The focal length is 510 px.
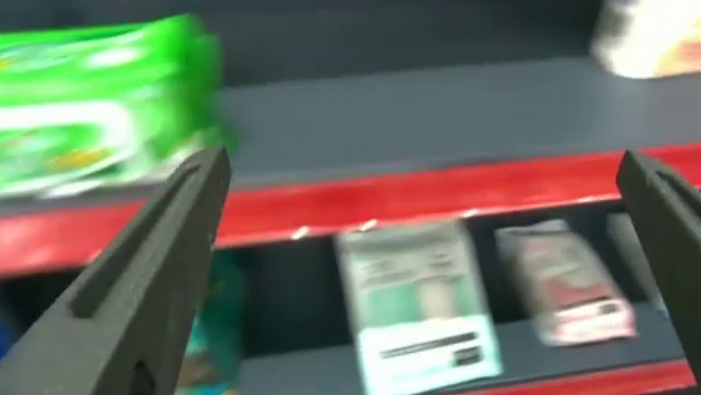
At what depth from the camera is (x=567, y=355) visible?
709 mm

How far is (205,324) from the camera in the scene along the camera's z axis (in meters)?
0.624

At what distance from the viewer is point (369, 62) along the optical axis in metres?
0.516

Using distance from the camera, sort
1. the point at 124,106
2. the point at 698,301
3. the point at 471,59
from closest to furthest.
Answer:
1. the point at 698,301
2. the point at 124,106
3. the point at 471,59

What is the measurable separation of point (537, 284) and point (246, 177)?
53.6 cm

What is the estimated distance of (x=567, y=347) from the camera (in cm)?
71.8

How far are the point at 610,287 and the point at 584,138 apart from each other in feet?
1.397

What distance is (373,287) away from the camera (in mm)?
717

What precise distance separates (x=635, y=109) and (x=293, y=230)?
1.016ft

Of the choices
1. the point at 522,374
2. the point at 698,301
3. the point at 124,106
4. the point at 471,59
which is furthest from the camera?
the point at 522,374

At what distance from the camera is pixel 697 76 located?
444 mm

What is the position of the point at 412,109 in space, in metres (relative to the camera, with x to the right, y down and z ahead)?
(0.056, -0.079, 0.453)

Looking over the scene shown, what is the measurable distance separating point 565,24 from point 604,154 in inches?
7.94

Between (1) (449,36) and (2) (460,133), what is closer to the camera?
(2) (460,133)

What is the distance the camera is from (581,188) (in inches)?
15.88

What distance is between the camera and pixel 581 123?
0.417m

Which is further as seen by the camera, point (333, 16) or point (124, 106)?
point (333, 16)

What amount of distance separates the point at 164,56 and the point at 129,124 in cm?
5.3

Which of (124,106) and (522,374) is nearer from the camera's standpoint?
(124,106)

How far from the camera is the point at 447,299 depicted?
0.705 meters

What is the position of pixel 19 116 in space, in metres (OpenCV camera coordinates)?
(-0.214, -0.053, 0.345)

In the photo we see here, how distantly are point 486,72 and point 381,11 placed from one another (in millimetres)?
167

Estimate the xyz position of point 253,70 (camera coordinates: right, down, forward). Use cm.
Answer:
(-9.9, -13.0, 52.6)
